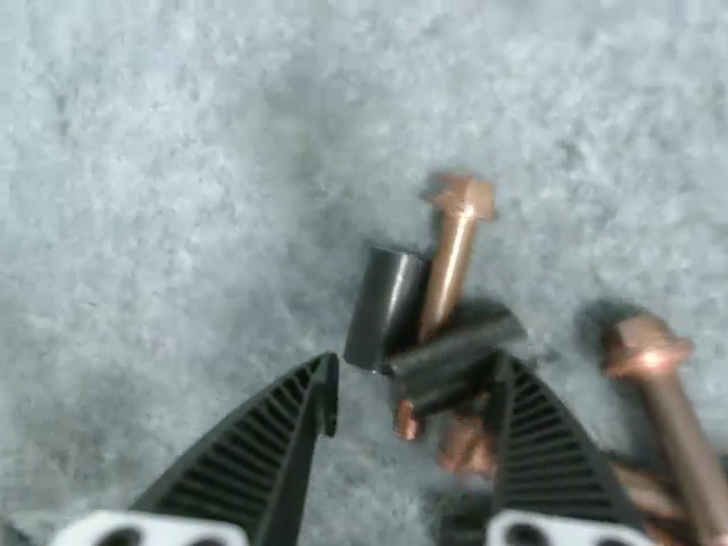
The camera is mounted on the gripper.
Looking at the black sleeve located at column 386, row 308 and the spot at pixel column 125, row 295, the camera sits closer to the black sleeve located at column 386, row 308.
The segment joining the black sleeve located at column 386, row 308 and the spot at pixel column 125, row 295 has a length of 0.123 m.
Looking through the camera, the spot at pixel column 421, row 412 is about 0.131 m away.
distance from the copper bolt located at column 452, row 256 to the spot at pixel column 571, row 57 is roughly 0.061 m
